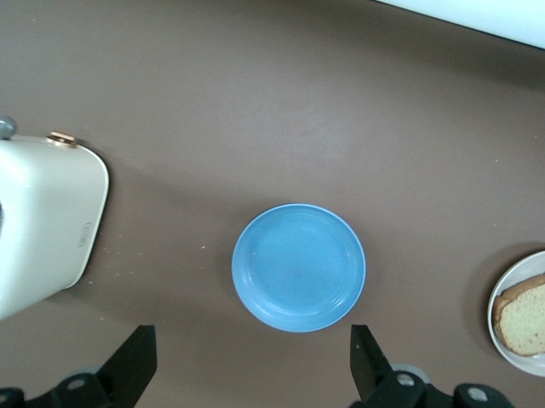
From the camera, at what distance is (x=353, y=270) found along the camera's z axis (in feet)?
1.626

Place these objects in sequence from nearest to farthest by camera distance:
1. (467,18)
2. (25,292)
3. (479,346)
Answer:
1. (25,292)
2. (467,18)
3. (479,346)

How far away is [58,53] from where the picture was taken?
1.615ft

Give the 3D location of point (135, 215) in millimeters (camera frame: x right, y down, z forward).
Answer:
(-220, 12, 518)

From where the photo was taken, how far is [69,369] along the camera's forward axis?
0.559 metres

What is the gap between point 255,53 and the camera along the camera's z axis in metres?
0.479

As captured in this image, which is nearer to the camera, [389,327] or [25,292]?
[25,292]

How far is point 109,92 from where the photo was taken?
0.496 metres

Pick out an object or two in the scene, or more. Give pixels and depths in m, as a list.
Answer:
- cream toaster (43, 221): 0.384 m

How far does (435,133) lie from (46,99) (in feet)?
1.932

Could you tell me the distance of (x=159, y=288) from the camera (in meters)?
0.532

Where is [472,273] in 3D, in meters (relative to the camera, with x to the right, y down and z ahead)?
(0.303, 0.101, 0.504)

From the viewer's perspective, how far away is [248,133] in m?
0.494

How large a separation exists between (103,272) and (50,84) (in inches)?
11.90

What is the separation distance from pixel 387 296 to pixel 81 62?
0.589m

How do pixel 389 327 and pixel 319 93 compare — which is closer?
pixel 319 93

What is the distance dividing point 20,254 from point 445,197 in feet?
1.846

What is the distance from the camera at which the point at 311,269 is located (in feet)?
1.666
